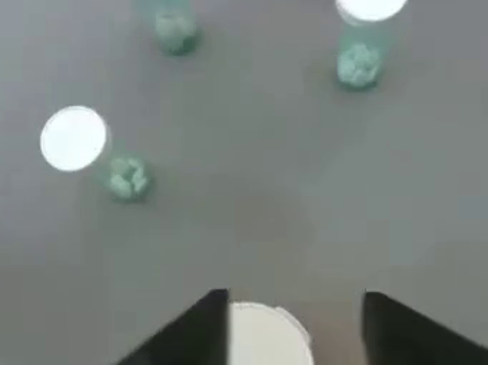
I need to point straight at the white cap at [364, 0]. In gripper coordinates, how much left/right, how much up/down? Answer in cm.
Go 2.9 cm to the right and 7.6 cm up.

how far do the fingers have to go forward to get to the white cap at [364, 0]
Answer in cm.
Roughly 9.0 cm ahead of the tips.

